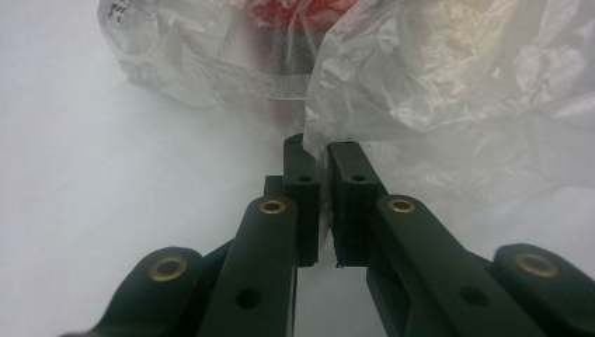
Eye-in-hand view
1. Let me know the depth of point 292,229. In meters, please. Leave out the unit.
0.068
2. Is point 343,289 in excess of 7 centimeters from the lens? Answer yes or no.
Yes
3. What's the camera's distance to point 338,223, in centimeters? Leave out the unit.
8.5
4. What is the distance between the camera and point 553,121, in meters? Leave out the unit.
0.115
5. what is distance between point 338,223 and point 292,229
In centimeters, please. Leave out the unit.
2.1
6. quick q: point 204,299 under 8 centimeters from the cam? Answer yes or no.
Yes
